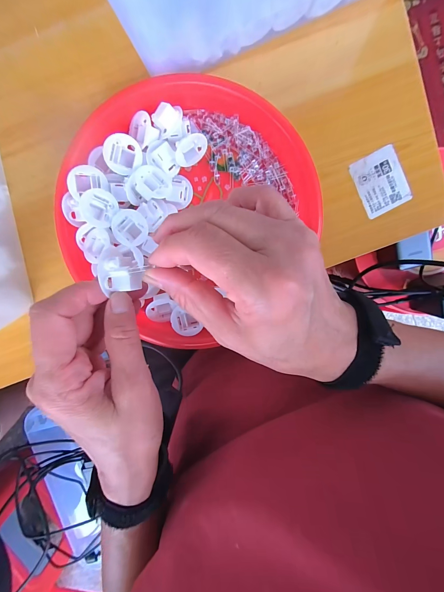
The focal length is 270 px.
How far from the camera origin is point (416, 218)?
280 millimetres

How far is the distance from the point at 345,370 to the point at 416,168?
24.1cm

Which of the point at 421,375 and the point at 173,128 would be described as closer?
the point at 421,375

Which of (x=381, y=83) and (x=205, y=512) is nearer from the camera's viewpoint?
(x=205, y=512)

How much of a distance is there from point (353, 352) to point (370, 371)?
0.019 metres

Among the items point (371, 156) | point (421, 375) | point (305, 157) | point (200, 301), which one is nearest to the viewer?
point (200, 301)

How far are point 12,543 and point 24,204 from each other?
0.697 metres

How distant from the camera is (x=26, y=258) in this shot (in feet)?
0.928

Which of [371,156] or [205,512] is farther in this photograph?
[371,156]

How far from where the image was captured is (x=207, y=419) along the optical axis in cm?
26.8

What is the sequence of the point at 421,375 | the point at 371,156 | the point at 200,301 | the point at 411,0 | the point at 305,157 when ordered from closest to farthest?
the point at 200,301, the point at 421,375, the point at 305,157, the point at 371,156, the point at 411,0

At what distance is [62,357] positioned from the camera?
144 millimetres

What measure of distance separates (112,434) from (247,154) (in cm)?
25.8

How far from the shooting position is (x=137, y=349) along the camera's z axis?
168mm

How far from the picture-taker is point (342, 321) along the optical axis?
15.3 centimetres

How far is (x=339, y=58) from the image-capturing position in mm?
266

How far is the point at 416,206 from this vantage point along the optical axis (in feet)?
0.919

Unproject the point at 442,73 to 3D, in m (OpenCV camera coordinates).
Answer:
(0.582, -0.587, 0.726)

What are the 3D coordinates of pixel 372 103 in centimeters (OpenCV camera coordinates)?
(14.7, -18.9, 26.9)

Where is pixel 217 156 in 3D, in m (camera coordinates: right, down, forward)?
(-0.005, -0.136, 0.266)

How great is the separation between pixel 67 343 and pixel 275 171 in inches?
9.16

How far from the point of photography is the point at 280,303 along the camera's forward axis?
0.116m

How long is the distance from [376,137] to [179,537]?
0.380 meters
